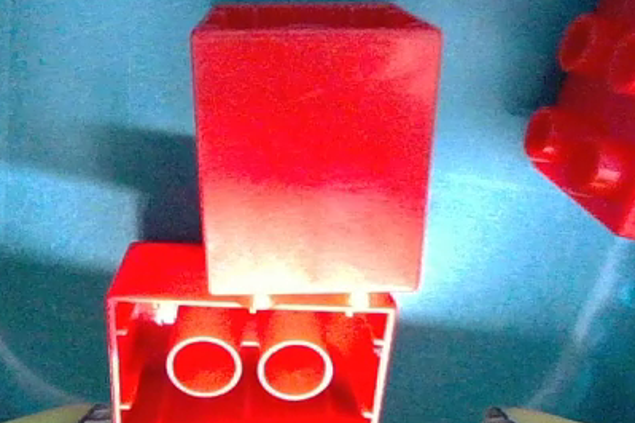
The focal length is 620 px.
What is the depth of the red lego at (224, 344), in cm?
10.6
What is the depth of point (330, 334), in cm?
11.7
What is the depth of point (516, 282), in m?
0.127
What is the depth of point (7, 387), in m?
0.129
